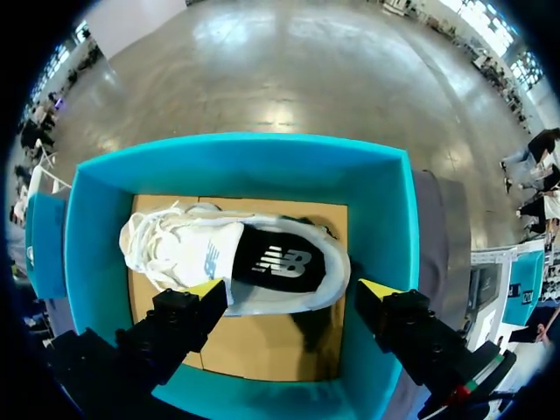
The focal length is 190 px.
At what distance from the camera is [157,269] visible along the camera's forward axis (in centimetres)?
13.0

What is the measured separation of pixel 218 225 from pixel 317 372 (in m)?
0.259

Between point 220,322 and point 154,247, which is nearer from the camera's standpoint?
point 154,247

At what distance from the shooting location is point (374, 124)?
3.982 ft

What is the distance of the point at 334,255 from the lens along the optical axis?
0.391ft

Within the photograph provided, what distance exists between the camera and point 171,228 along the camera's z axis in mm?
136

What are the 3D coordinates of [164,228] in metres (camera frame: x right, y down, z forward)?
(-0.115, 0.012, 0.136)

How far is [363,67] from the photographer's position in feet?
4.488

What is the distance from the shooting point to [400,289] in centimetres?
11.4

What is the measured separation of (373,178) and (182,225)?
176 millimetres

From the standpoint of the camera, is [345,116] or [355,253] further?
[345,116]

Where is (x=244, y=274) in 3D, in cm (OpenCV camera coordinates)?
(-5.0, 6.2, 18.3)

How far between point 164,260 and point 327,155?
0.530ft

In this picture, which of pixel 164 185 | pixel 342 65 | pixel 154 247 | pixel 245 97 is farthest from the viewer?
pixel 342 65

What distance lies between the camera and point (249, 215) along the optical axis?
5.62 inches

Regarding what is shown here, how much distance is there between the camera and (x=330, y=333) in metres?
0.217

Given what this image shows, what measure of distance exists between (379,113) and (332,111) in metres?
0.437
